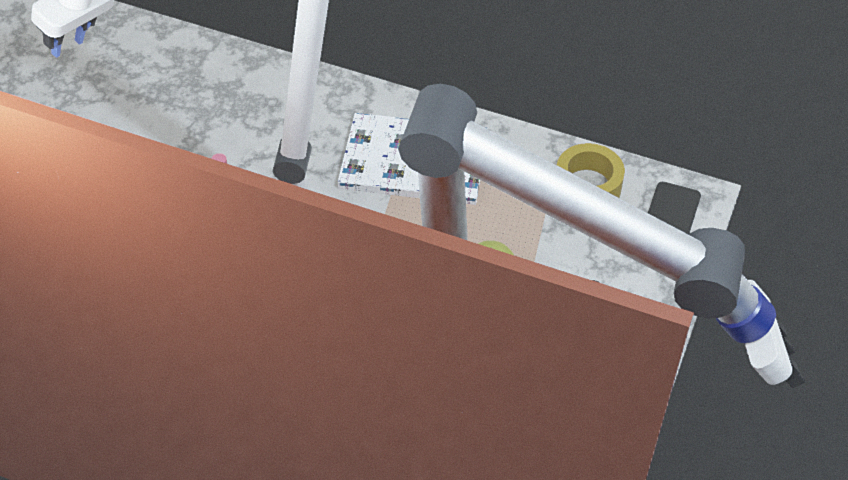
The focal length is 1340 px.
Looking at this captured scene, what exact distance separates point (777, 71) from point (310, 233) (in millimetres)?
2108

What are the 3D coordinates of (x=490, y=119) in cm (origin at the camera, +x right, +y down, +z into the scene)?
(11.7, -21.2, 235.9)

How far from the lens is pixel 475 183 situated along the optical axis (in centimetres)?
224.5

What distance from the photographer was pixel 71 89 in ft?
7.88

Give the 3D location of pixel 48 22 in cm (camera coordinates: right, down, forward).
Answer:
(-51.3, -29.7, 183.4)

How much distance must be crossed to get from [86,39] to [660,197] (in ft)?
3.57

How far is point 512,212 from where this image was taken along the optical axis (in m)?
2.23

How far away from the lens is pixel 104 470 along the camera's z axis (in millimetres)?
2445

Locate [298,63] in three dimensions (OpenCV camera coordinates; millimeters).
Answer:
(-176, -248, 1887)

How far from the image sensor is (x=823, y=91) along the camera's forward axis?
3351 millimetres

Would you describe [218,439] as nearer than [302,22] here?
No

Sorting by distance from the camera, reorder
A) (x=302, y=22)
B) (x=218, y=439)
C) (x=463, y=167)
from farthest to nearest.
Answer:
1. (x=218, y=439)
2. (x=302, y=22)
3. (x=463, y=167)

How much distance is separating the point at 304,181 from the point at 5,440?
0.87m

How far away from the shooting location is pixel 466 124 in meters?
1.55

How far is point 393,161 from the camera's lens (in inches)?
89.54

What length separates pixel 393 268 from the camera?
1590 mm

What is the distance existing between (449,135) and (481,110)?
2.823 feet

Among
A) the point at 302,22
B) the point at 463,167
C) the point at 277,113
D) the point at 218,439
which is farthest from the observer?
the point at 277,113

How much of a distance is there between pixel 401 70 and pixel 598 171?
1.20 meters

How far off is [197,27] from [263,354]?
33.80 inches

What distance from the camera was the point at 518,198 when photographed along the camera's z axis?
5.166 ft

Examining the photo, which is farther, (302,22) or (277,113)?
(277,113)
